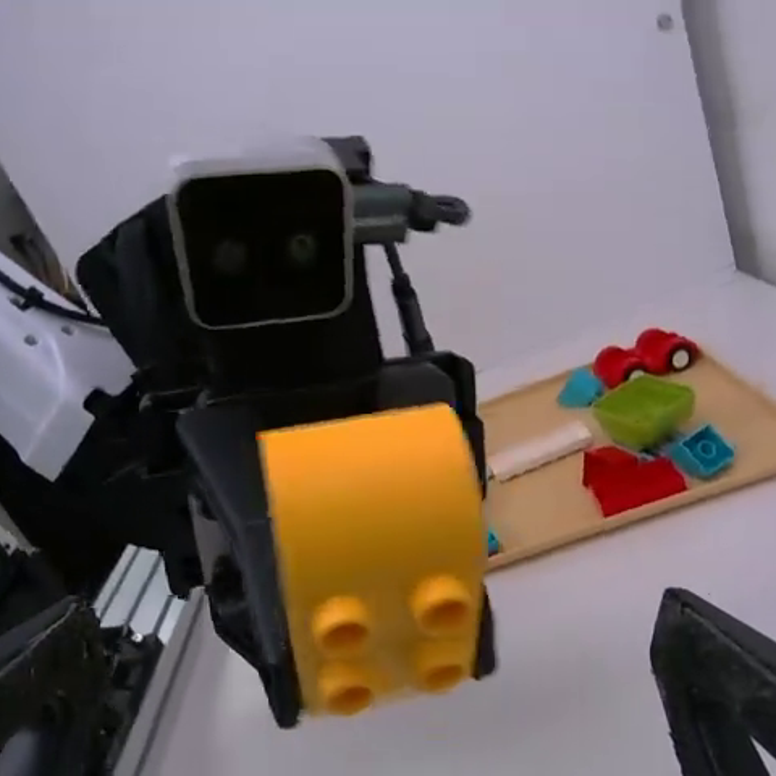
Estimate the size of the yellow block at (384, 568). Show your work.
Actual size ≈ 4.5 cm
Edge pixels: (362, 415), (402, 689)
Size in the image = √((402 − 362)² + (689 − 415)²) = 277 px
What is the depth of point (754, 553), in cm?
41.2
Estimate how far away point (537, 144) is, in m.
0.76
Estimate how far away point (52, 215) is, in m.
0.78
